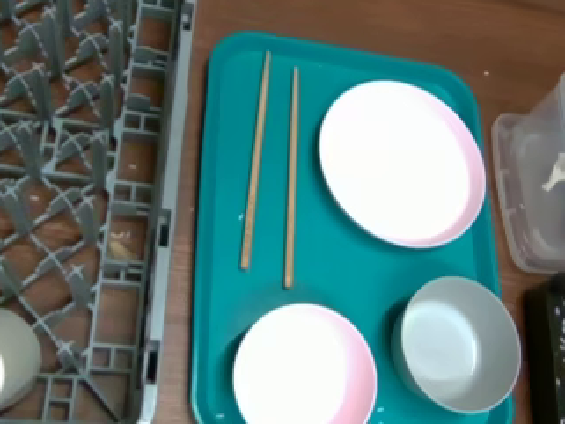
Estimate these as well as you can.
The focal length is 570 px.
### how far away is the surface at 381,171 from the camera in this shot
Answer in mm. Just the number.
590

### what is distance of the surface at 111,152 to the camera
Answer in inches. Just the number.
20.3

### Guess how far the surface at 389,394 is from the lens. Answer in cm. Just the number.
51.2

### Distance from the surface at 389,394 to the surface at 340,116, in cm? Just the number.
27.5

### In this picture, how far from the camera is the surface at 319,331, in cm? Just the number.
47.9

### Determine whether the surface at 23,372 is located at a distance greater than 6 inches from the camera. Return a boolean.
true

